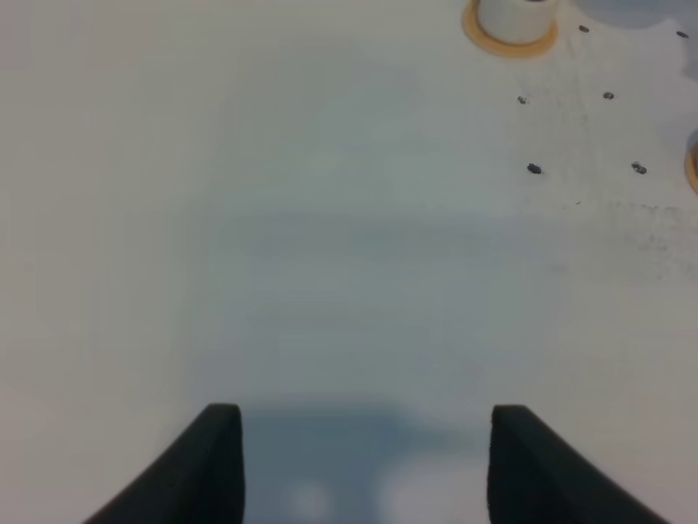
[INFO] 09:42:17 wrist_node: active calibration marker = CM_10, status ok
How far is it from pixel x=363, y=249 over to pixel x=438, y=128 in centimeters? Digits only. 10.9
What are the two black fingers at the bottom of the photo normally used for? They are normally used for gripping and picking things up.
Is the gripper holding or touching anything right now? Nothing that can be seen.
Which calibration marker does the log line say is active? The active calibration marker is CM_10.
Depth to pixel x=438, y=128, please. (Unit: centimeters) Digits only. 42.8
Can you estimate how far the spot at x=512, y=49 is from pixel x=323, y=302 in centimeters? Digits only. 24.8
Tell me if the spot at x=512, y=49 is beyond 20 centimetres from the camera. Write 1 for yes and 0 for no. 1
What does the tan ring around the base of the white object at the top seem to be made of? It looks like it could be wood or cork, though the photo is too soft to be certain.
